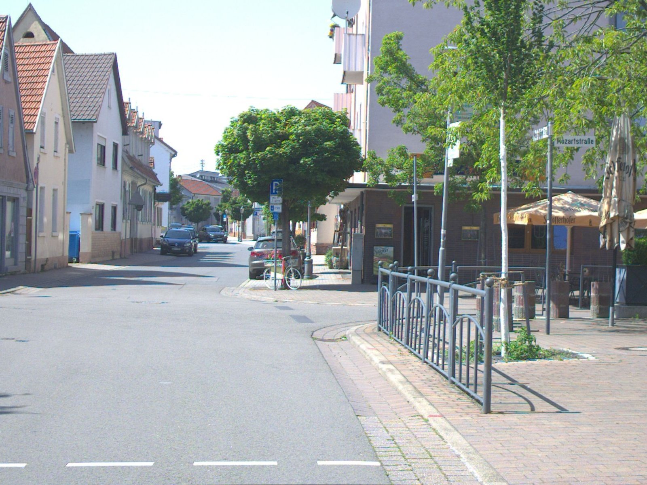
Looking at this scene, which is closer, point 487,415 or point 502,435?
point 502,435

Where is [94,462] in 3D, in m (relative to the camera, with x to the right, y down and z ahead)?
(-1.44, 1.37, 8.67)

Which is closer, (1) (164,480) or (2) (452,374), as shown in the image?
(1) (164,480)

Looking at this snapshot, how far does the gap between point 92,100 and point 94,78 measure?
1.85 metres

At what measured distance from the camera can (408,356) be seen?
1597 cm

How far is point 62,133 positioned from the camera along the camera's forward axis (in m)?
47.6

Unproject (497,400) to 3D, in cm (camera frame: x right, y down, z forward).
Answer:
(133, 120, 1061)

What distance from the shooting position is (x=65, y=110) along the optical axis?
47.9 meters

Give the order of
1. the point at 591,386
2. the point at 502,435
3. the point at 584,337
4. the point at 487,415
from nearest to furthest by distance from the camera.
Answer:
the point at 502,435
the point at 487,415
the point at 591,386
the point at 584,337

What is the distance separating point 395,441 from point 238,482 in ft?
6.10

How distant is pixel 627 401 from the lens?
37.9 feet

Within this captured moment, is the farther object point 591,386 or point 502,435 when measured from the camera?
point 591,386

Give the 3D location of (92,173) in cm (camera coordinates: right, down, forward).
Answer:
(-956, -285, 5731)

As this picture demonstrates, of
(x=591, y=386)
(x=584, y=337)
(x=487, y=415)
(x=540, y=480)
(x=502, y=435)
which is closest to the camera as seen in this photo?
(x=540, y=480)

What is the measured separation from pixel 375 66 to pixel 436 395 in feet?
98.5

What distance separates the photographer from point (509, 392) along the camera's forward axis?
1232 centimetres

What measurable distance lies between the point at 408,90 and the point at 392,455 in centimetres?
2638

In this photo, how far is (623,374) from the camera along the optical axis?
1372 centimetres

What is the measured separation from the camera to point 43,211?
1752 inches

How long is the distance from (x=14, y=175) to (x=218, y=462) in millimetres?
32829

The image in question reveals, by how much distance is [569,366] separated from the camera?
14381mm

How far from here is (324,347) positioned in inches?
719

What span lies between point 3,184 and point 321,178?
357 inches
